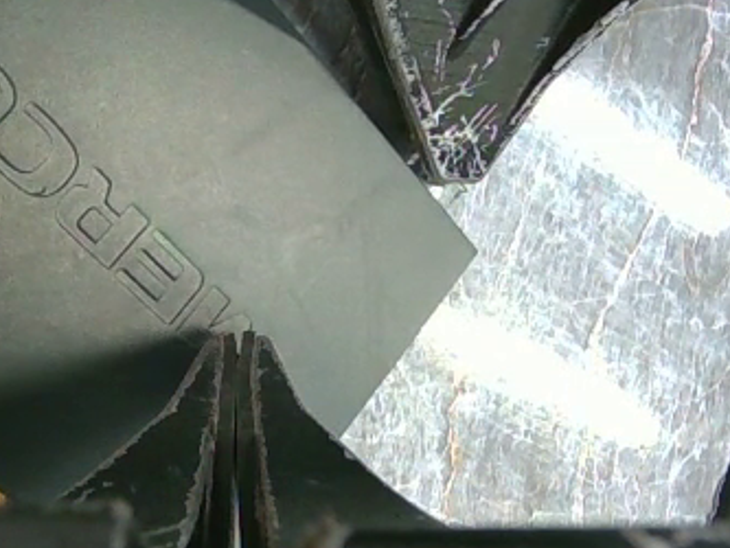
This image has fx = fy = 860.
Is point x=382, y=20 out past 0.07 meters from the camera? Yes
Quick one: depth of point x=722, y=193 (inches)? 10.6 inches
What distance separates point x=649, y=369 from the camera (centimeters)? 25.7 centimeters
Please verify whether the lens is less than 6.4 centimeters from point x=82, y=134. No
